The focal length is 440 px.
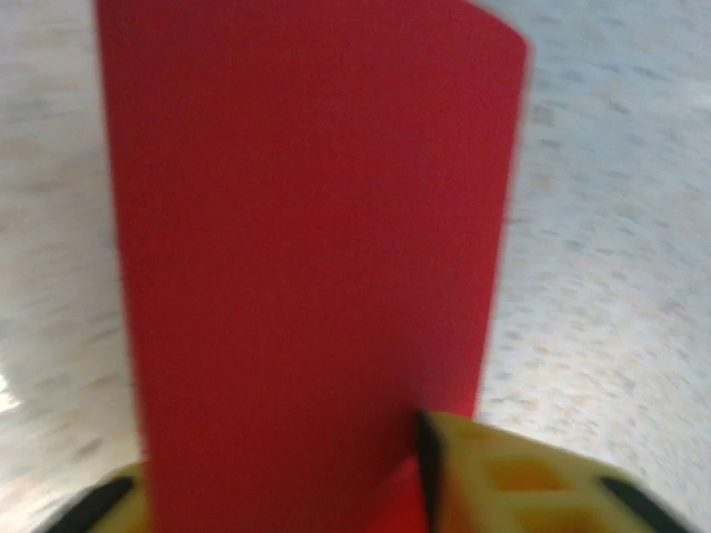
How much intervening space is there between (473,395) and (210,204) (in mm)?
90

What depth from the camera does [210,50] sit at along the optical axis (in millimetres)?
65

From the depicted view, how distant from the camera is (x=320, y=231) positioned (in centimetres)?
8.0

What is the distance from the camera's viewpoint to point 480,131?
0.10 m

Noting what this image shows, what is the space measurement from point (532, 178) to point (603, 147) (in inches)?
1.07

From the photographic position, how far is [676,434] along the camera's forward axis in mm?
192

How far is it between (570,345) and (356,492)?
0.284ft

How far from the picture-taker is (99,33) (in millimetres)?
65

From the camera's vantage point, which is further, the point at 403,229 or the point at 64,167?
the point at 403,229

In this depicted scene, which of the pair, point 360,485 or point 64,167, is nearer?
point 64,167

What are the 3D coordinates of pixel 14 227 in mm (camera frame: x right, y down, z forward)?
(-54, -7, 68)

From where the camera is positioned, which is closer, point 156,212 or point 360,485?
point 156,212

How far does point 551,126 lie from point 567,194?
20 mm

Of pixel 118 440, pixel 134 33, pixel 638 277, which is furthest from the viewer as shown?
pixel 638 277

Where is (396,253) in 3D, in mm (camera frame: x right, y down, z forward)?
(8, -4, 91)

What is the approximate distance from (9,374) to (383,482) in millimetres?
75

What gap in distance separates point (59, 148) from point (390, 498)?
0.10m

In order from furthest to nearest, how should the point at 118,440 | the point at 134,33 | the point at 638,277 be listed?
the point at 638,277, the point at 118,440, the point at 134,33

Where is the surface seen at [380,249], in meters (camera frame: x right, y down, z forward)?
(0.005, -0.004, 0.089)

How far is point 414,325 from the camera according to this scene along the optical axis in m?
0.10

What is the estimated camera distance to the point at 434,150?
92mm

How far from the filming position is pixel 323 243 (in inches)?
3.20

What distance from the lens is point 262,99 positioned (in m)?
0.07
